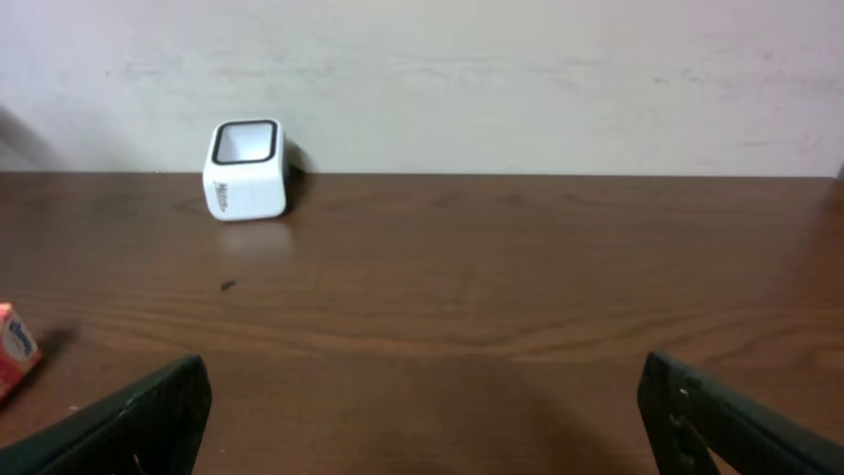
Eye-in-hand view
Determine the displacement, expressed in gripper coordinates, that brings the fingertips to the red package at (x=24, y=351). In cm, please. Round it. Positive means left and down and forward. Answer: [28, 13, 17]
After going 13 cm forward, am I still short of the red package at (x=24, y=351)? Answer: yes
